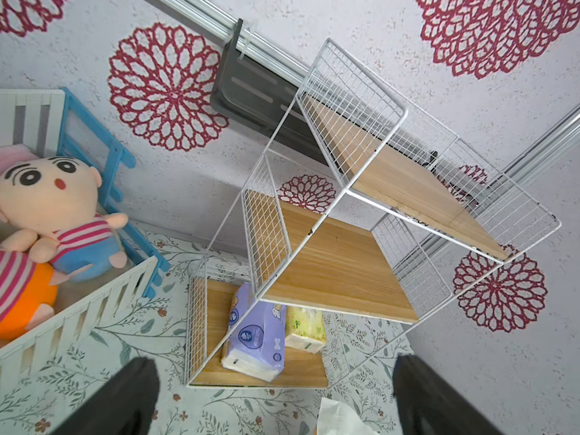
### How far away from the viewer does the purple tissue pack at (254, 337) sit?
0.512 m.

### Please determine whether the surface at (221, 282) is closer to the camera than the surface at (325, 33).
No.

### Where along the depth axis is the surface at (297, 426), counting from the camera?
0.528 m.

### For this image, is the surface at (445, 8) less than 0.22 m away from the camera?
No.

### Check if the surface at (280, 434) is closer to camera than the surface at (85, 29).
No.

### Let me know the depth of the surface at (240, 334).
0.510 m.

### Can you measure the surface at (221, 282) to the purple tissue pack at (254, 337)?
0.154 m.

